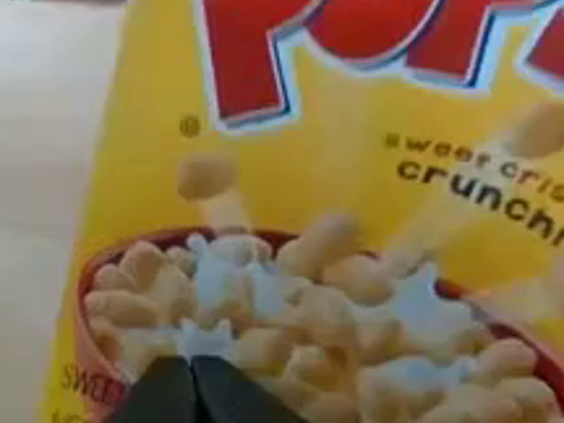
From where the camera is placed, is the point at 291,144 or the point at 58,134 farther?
the point at 58,134

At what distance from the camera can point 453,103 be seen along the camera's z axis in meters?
0.101

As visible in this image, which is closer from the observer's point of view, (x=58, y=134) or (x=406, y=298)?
(x=406, y=298)

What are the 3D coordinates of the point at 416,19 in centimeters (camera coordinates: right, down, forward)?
(1.4, -2.1, 10.0)

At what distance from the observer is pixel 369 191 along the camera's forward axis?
10.4 cm

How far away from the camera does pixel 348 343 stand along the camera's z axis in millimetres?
106

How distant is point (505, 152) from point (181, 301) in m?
0.043

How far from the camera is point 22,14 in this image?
0.262m

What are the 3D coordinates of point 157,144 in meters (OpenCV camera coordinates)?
(-0.016, -0.009, 0.110)

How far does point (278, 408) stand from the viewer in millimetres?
89

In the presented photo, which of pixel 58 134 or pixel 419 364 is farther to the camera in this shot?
pixel 58 134

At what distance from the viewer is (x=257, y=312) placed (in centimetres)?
10.8

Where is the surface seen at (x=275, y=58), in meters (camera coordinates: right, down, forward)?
(-0.001, -0.018, 0.105)

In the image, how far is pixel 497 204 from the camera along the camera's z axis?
0.335 ft

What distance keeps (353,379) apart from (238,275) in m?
0.019

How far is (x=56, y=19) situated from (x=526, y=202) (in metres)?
0.195

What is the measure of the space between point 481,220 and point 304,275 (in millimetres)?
21

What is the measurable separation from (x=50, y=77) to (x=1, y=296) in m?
0.086

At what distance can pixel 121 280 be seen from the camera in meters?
0.113

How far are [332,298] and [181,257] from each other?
0.020 meters

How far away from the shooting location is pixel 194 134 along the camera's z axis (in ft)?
0.356
